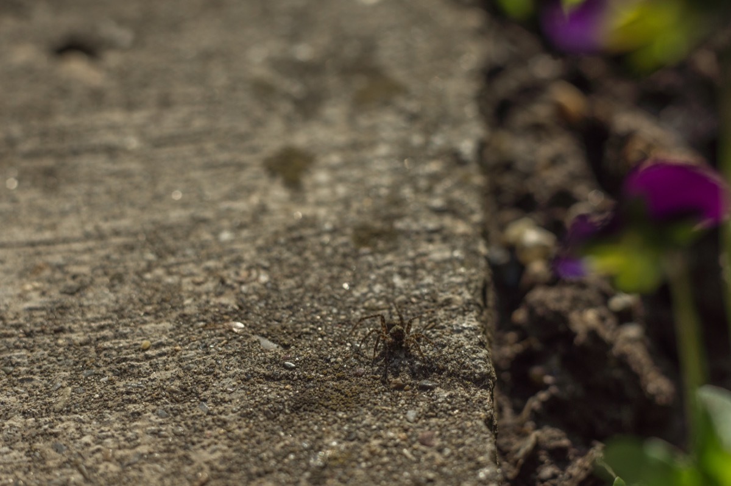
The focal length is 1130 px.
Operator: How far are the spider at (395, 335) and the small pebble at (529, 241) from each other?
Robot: Roughly 4.6 cm.
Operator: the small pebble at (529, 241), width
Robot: Approximately 0.8 cm.
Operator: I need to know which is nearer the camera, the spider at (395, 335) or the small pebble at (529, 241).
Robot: The spider is the nearer one.
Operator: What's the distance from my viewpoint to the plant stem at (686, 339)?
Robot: I'd say 19.8 cm.
